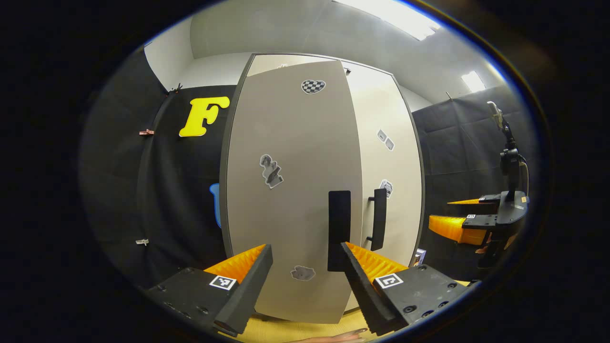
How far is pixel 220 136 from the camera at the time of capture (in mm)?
818

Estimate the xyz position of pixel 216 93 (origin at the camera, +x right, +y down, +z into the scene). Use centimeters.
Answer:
(-62.4, -65.2, 81.0)

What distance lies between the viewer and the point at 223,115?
2.725ft

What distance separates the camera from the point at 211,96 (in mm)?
794

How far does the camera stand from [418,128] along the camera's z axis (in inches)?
38.12

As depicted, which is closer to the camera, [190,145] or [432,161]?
[190,145]

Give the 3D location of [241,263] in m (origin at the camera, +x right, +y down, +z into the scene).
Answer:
(-0.050, 0.081, 0.094)

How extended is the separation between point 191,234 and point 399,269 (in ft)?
3.282

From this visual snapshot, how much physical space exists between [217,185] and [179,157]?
0.316 metres

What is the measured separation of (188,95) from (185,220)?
0.959 m

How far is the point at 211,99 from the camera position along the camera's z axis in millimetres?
795

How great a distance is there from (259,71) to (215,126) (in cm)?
61.5

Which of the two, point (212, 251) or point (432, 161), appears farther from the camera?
point (432, 161)

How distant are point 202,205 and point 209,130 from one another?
0.519 metres

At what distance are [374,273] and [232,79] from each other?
134.9cm

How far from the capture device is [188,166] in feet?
2.345

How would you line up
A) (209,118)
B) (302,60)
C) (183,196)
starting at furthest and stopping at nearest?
1. (209,118)
2. (183,196)
3. (302,60)

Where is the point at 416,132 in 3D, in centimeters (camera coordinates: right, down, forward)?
(33.6, -14.0, 35.2)

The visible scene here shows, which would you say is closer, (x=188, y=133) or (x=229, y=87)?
(x=188, y=133)

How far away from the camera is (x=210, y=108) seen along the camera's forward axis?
793 mm

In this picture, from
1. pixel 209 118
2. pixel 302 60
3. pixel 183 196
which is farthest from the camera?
pixel 209 118

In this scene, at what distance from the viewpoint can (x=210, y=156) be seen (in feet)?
2.573

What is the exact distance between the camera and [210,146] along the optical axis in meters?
0.788
